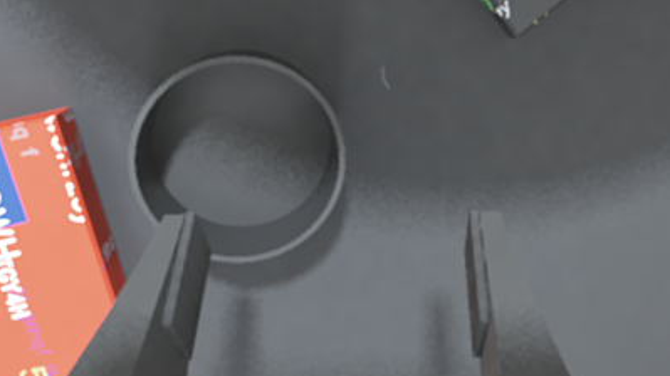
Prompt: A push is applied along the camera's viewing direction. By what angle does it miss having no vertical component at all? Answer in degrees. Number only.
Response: 74

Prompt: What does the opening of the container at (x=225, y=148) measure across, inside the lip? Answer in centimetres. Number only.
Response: 4.1

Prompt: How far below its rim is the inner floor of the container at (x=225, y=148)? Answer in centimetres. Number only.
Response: 2.0

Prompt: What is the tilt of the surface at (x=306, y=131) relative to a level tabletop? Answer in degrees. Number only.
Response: 0

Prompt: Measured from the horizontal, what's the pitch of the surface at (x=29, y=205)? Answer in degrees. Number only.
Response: 0

